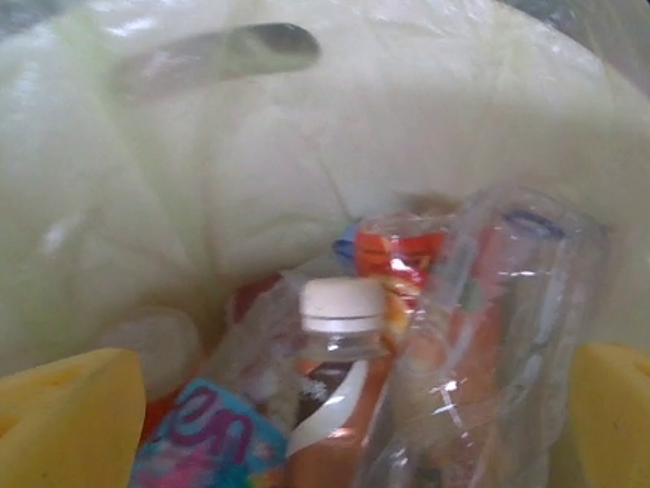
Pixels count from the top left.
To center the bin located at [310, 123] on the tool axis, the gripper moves 1.8 centimeters left and 4.2 centimeters down.
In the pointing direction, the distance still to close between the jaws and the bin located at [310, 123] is 20.0 centimeters.
